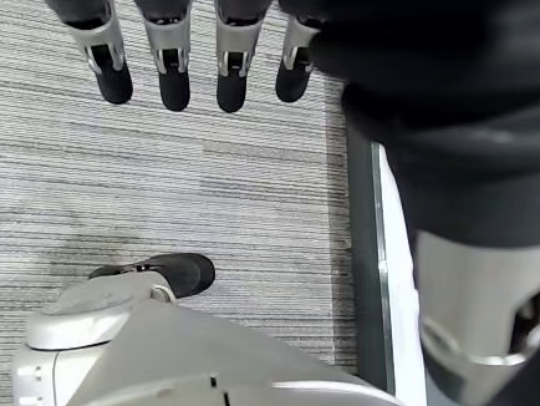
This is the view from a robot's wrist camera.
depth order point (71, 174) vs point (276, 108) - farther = point (276, 108)
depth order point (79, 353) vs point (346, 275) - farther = point (346, 275)
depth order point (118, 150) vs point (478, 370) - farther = point (118, 150)
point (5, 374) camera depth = 486 millimeters
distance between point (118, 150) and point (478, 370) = 572 millimeters
